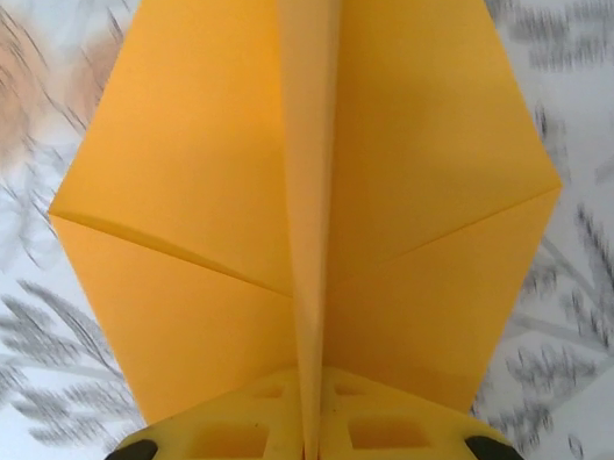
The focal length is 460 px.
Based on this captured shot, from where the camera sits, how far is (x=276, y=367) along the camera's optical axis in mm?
89

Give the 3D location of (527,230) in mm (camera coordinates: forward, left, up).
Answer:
(86, -42, 0)

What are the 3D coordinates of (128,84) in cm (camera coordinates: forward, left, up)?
(7.5, 3.0, 2.5)

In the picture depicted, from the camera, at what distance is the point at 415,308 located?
87 mm

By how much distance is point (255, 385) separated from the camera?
8.1 cm

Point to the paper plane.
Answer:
(312,169)

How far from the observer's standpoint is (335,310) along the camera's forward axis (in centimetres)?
8.5

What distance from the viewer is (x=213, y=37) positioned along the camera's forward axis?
0.075 m

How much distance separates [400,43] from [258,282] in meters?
0.049

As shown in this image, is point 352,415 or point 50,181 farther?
point 50,181

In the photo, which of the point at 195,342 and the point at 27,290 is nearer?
the point at 195,342

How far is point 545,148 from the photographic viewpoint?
0.100m

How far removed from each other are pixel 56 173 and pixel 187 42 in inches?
2.11

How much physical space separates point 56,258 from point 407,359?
8.3 centimetres

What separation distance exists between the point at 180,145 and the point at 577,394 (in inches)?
3.87

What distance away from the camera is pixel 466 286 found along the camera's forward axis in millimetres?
87

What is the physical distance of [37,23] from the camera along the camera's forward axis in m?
0.106
